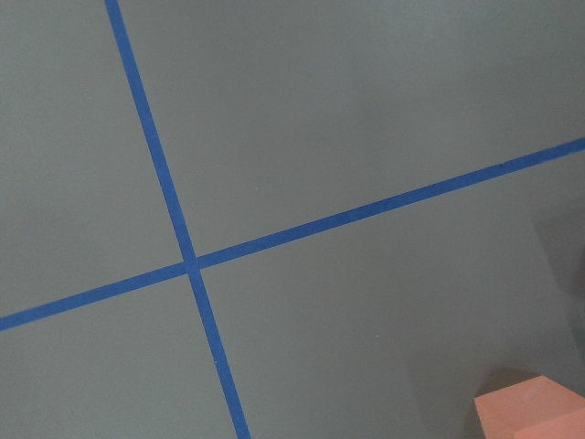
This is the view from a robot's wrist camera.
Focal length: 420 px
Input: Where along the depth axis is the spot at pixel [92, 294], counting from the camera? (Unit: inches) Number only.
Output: 13.4
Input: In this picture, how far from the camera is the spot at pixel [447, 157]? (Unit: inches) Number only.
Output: 13.9
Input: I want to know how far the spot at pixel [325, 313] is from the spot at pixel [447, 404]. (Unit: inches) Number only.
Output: 5.0
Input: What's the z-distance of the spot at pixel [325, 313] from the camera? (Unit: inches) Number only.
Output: 13.7
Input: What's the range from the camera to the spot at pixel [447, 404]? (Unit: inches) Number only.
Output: 13.8
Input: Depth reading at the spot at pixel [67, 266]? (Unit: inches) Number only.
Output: 13.3
